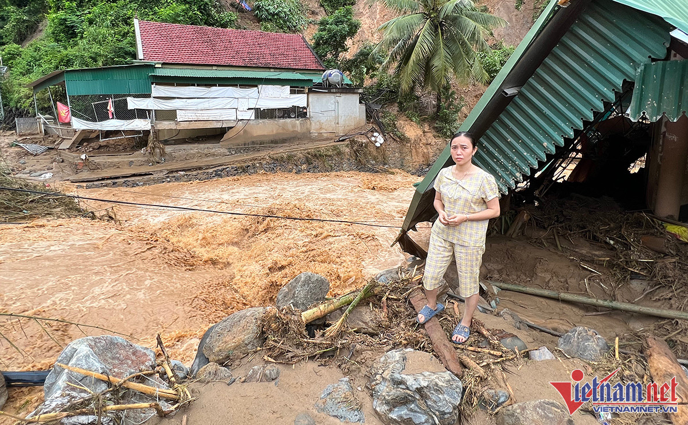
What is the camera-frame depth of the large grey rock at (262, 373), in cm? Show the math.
Edge pixels: (247, 374), (280, 372)
Real span parallel to the image plane ≈ 25.3 cm
Apparent span = sqrt((280 - 247)^2 + (374 - 372)^2) = 33 px
Focal length ≈ 390 px
Depth = focal length * real span / apparent span = 390 * 25.3 / 33 = 299.0 cm
